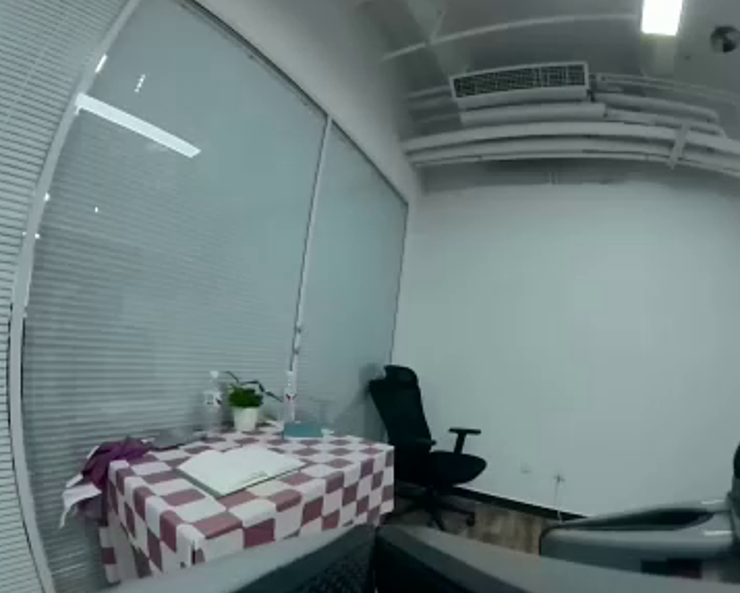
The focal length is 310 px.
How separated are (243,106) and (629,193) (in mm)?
2792

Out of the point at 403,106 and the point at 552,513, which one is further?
the point at 403,106

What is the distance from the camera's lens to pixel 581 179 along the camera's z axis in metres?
2.390

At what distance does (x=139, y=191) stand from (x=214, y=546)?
1042 millimetres

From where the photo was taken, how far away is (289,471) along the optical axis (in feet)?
2.441

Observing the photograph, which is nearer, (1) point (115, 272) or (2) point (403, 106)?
(1) point (115, 272)

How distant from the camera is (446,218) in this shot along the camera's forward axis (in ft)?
8.871

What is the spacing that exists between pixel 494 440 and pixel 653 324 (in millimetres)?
1529

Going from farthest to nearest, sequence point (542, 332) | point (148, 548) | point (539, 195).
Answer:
point (539, 195), point (542, 332), point (148, 548)

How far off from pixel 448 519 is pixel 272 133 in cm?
247.8

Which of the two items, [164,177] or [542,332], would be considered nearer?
[164,177]

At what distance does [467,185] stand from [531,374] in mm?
1691

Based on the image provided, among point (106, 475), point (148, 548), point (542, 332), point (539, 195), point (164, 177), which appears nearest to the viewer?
point (148, 548)

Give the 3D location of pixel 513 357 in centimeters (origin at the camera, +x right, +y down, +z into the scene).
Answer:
(107.9, 42.5, 220.2)

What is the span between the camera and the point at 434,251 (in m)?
2.644

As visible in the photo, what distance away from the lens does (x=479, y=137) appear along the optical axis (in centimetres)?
229.5

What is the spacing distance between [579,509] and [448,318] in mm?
1814

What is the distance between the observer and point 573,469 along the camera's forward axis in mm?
1816

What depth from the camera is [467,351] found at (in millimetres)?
2336

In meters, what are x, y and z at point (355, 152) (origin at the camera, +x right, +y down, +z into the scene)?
(-0.091, -0.924, 2.007)

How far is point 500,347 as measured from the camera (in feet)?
7.404

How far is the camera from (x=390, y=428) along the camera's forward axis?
201.0 cm

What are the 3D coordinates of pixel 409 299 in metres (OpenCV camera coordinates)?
(0.323, 0.020, 2.598)
